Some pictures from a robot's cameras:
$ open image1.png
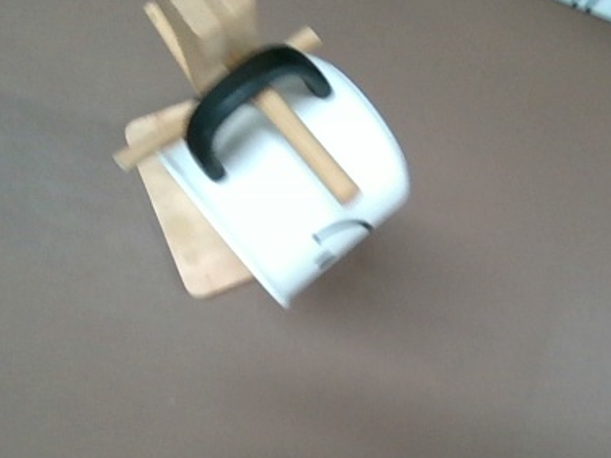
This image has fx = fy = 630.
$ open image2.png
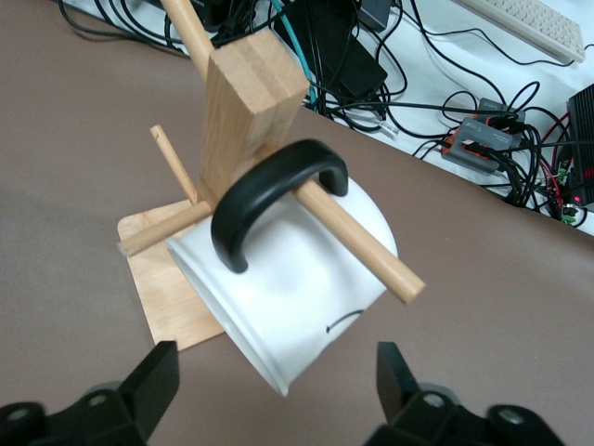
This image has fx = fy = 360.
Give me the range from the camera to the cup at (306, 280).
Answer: The depth is 0.154 m.
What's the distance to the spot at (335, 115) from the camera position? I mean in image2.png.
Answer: Looks like 0.558 m.
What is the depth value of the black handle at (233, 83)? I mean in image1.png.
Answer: 0.248 m.
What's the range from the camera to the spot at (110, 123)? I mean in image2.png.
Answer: The spot at (110, 123) sits about 0.446 m away.
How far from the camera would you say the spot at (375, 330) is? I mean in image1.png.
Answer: About 0.560 m.
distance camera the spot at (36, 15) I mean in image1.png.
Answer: Around 0.583 m.
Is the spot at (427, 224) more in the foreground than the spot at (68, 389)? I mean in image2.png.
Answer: No
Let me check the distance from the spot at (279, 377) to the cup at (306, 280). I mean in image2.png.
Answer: The distance is about 0.044 m.
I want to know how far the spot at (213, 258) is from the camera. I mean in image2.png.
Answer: 0.150 m.
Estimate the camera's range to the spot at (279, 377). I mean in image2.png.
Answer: 0.156 m.
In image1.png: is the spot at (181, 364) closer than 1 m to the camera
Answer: Yes
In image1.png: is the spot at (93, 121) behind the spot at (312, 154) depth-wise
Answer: Yes
